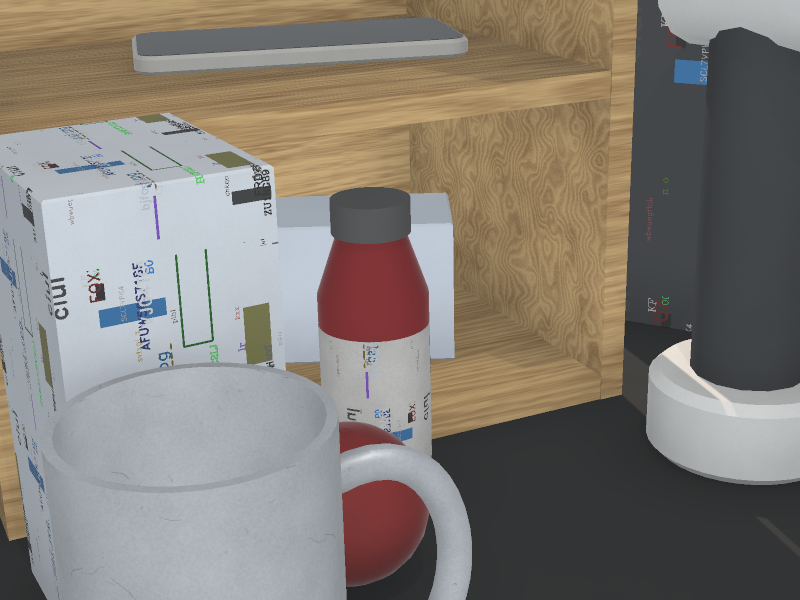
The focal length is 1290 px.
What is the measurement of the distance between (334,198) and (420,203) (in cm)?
14.5

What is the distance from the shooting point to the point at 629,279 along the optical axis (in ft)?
2.203

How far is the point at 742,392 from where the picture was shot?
0.512 meters

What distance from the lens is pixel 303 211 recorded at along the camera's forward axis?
1.998 feet

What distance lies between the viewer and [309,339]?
0.604 m

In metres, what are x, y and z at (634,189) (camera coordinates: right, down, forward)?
(0.119, -0.056, 0.654)

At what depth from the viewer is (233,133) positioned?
0.476 meters

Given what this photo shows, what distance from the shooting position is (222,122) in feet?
1.550

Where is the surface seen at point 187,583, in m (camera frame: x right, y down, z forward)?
(-0.050, 0.067, 0.304)

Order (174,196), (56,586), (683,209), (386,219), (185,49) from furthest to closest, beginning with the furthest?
(683,209) → (185,49) → (386,219) → (56,586) → (174,196)

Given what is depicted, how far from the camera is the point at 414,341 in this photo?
480mm

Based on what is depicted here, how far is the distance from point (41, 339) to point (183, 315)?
0.138 feet

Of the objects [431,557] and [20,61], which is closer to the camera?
[431,557]

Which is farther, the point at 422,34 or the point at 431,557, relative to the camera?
the point at 422,34

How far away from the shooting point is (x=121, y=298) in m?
0.357

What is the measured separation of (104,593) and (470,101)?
0.891 feet

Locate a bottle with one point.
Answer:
(376,317)

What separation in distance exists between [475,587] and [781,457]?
140 mm
